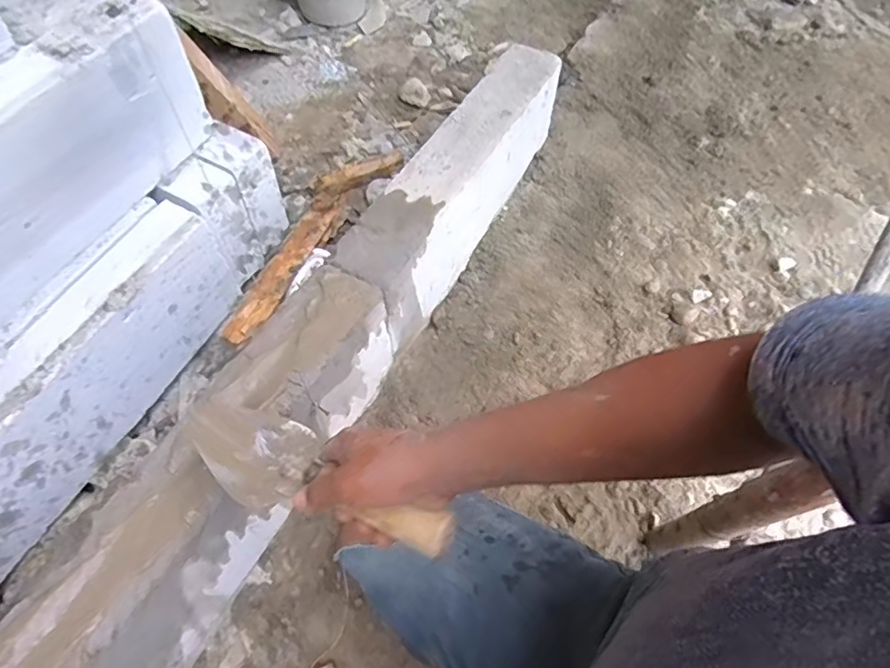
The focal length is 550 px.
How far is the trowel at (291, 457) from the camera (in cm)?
48.2
